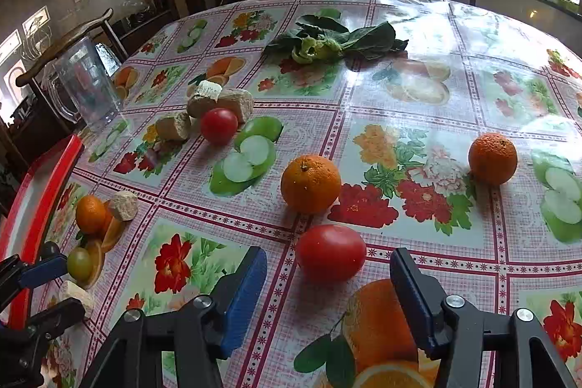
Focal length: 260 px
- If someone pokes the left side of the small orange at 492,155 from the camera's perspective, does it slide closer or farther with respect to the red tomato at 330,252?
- farther
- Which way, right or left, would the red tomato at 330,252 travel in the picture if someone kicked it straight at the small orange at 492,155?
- right
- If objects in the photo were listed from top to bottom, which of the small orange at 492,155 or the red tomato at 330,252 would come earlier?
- the small orange
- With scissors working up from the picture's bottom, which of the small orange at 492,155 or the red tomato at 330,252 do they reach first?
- the red tomato
